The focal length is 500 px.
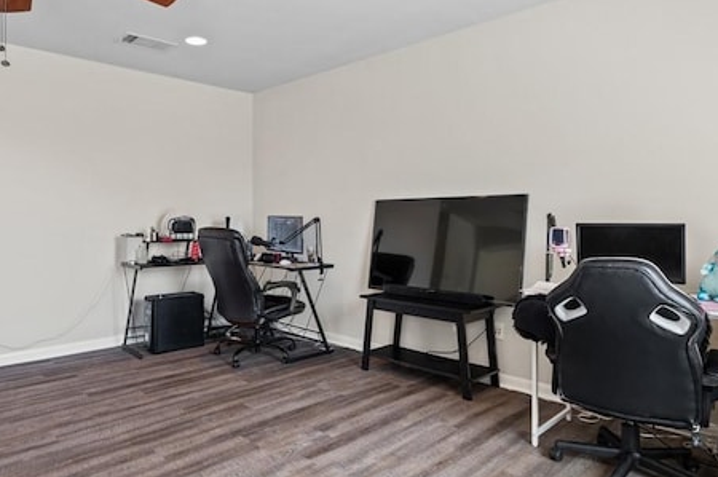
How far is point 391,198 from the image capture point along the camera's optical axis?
443 cm

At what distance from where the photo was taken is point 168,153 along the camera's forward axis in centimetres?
497

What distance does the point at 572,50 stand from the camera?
3.40 metres

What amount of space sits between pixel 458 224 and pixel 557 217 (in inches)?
27.4

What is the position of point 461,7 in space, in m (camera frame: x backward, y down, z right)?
(-3.49, -1.58, 0.69)

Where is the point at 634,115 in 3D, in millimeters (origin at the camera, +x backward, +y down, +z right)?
(-3166, -736, 1624)

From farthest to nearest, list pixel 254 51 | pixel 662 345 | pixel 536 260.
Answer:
pixel 254 51, pixel 536 260, pixel 662 345

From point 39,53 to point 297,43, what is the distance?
2.25m

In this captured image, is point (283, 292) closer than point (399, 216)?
No

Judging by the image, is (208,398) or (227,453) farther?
(208,398)

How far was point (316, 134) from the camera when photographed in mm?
5051

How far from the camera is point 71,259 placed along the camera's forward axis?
4.30 m

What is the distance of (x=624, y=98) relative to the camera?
320 centimetres

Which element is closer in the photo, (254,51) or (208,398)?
(208,398)

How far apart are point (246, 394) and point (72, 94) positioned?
312cm

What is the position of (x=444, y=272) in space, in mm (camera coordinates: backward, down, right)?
(-3921, 256, 639)

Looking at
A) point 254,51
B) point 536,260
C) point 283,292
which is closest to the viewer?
point 536,260

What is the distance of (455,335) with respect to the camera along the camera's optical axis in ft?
13.3

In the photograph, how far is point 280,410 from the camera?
3163mm

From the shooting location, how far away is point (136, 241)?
4.61m

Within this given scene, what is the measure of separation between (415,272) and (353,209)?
0.99m

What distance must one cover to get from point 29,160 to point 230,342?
244cm

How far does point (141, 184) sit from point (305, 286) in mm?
1944
